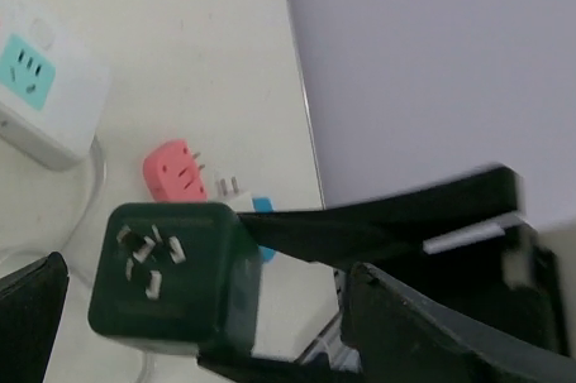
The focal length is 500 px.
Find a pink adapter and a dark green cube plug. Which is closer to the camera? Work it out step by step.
Pink adapter: at (172, 177), depth ≈ 42.2 cm
Dark green cube plug: at (179, 278), depth ≈ 18.8 cm
Comparison: 18.8 < 42.2
Closer to the camera: dark green cube plug
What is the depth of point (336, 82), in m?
0.79
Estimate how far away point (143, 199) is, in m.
0.41
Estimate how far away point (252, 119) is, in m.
0.59
